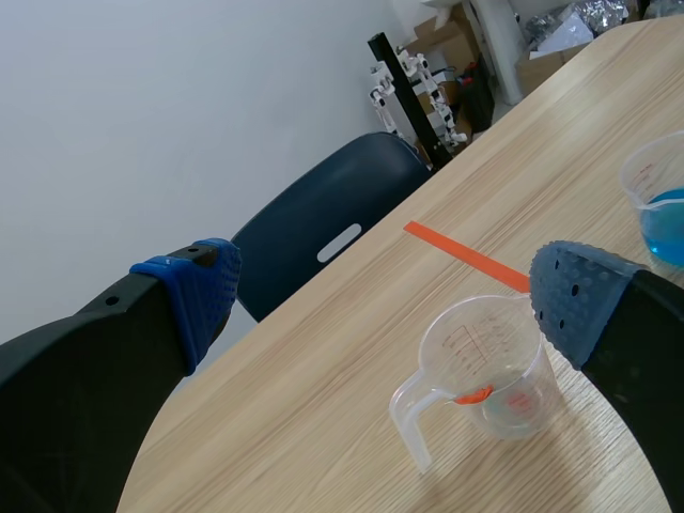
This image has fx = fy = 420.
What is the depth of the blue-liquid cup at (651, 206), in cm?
35.9
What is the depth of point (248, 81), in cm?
132.9
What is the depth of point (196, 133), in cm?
115.3
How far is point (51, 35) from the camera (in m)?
0.903
